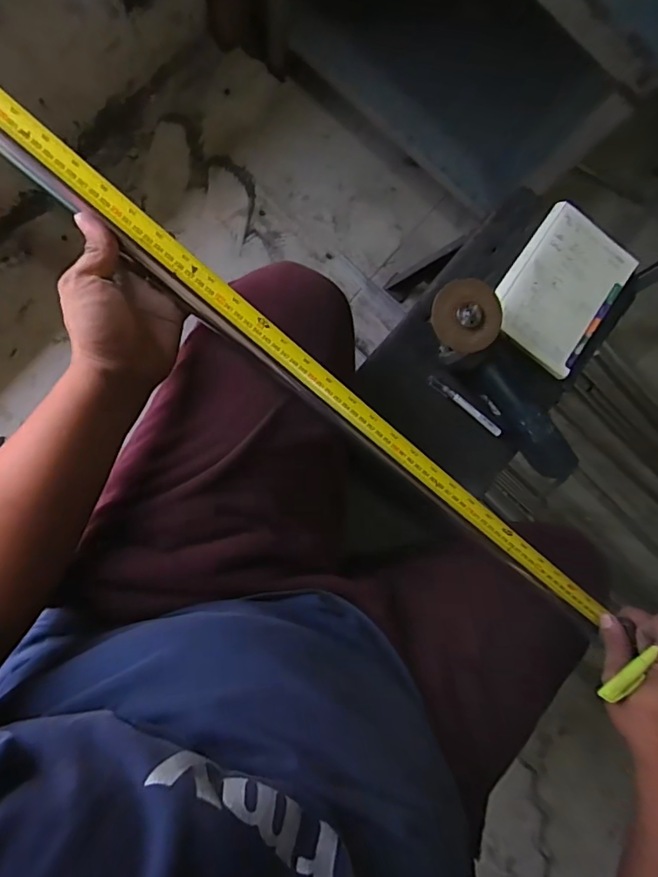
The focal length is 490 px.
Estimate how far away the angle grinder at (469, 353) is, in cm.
64.5
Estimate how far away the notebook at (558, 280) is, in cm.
69.7
